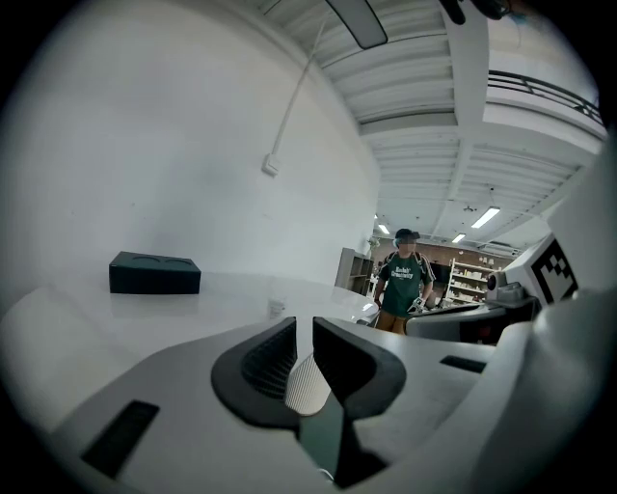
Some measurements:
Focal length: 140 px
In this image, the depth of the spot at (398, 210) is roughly 3.55 meters.
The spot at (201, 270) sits 0.54 meters from the camera.
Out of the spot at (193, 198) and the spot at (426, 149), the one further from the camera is the spot at (426, 149).
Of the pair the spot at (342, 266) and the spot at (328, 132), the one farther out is the spot at (342, 266).
